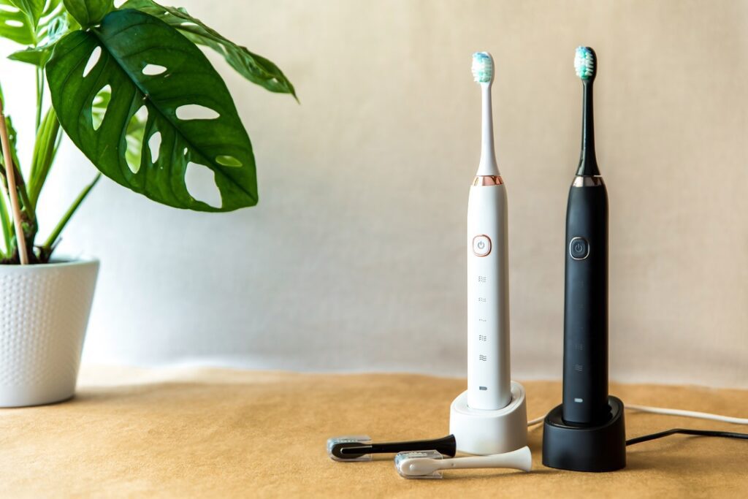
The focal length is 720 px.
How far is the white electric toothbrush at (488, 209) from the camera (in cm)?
69.0
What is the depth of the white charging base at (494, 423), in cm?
69.5
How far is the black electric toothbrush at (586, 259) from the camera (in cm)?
63.8
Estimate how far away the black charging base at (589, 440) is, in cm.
64.4
